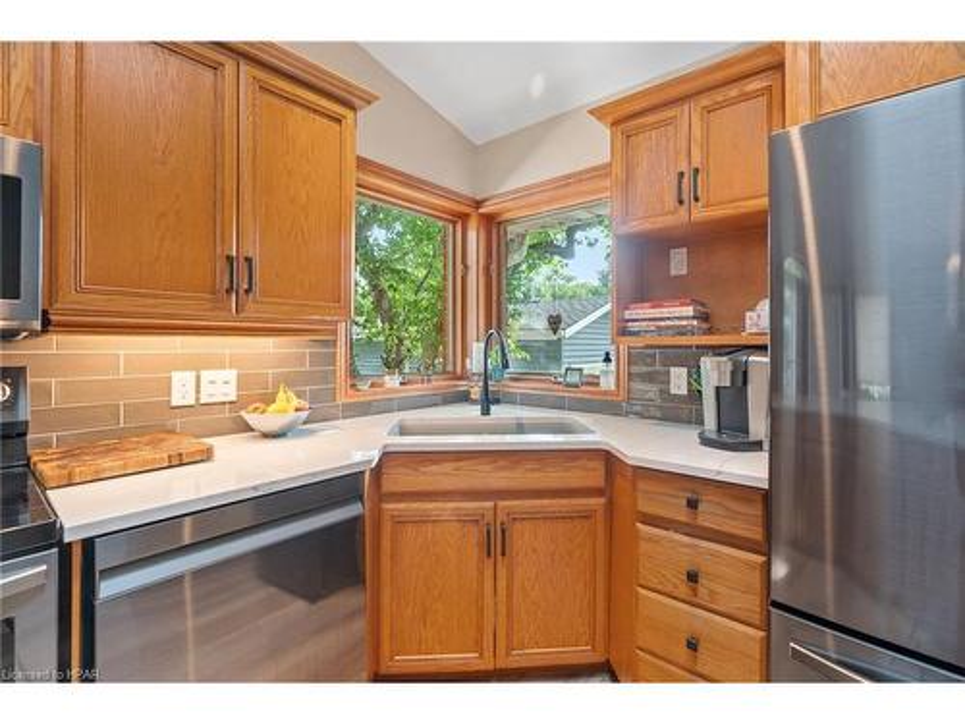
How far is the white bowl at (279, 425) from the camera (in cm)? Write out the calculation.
Edges: (241, 415), (308, 414)
Real size ≈ 24.4 cm
Apparent size = sqrt((308 - 241)^2 + (415 - 414)^2) = 67 px
Focal length ≈ 470 px
Depth = focal length * real size / apparent size = 470 * 24.4 / 67 = 171.2 cm
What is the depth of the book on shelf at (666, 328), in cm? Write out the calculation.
Edges: (622, 327), (710, 327)
Real size ≈ 35.2 cm
Apparent size = 710 - 622 = 88 px
Depth = focal length * real size / apparent size = 470 * 35.2 / 88 = 188.0 cm
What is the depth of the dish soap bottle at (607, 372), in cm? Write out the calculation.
Edges: (607, 350), (607, 389)
Real size ≈ 19.5 cm
Apparent size = 389 - 350 = 39 px
Depth = focal length * real size / apparent size = 470 * 19.5 / 39 = 235.0 cm
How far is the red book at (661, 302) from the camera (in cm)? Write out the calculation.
Edges: (628, 304), (702, 301)
Real size ≈ 30.1 cm
Apparent size = sqrt((702 - 628)^2 + (304 - 301)^2) = 74 px
Depth = focal length * real size / apparent size = 470 * 30.1 / 74 = 191.2 cm
